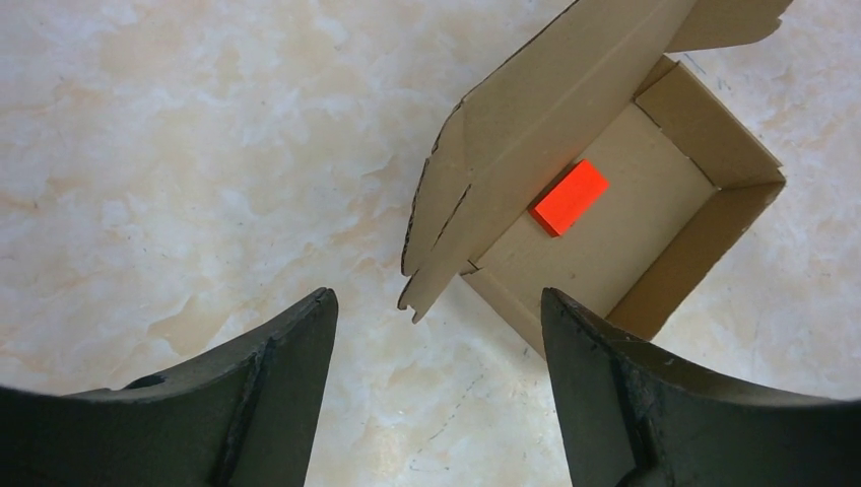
Question: If the robot turns its camera a little to the left, does the box at (638, 137) move toward the middle of the view?
Answer: No

Question: If the centre marker had to be moved to sit on the small red block at (581, 187), should the marker go left or right?
Answer: Right

